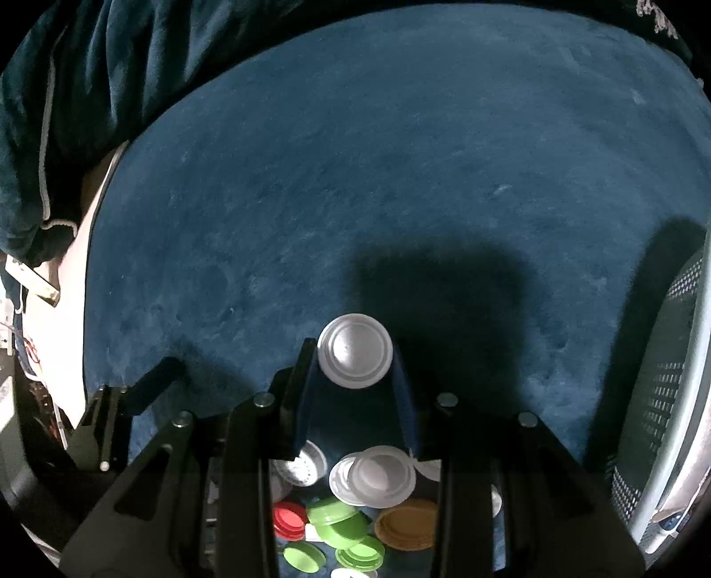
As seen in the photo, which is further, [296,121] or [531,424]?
[296,121]

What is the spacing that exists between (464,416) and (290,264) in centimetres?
13.6

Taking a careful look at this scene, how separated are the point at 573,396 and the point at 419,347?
0.104m

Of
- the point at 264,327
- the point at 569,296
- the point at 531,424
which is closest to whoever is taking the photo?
the point at 531,424

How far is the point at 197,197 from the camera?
0.209 m

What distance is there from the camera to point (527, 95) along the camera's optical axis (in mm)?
144

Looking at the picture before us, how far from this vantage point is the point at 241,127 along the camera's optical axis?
0.209 metres

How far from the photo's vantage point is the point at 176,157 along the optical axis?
0.234 meters

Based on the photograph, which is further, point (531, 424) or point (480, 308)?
point (480, 308)

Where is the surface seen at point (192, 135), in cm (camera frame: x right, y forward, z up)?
(-17.6, 23.2, 16.8)

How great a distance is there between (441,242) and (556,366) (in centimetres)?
10.1

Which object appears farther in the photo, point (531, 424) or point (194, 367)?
point (194, 367)

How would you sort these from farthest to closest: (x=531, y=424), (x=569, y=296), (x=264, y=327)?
(x=264, y=327)
(x=569, y=296)
(x=531, y=424)

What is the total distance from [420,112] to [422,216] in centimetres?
8.6

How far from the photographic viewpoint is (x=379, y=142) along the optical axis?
17.0cm

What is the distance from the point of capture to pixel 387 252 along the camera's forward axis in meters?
0.158

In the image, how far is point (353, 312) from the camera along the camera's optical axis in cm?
15.8

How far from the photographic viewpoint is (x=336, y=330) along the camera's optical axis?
0.389 ft

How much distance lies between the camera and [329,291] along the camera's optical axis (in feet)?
0.536

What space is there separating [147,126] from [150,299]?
0.791ft

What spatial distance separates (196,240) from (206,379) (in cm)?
11.2

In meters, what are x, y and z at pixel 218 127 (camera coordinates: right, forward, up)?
(-0.134, 0.220, 0.161)

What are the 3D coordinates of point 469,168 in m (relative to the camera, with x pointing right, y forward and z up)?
(0.075, 0.151, 0.075)
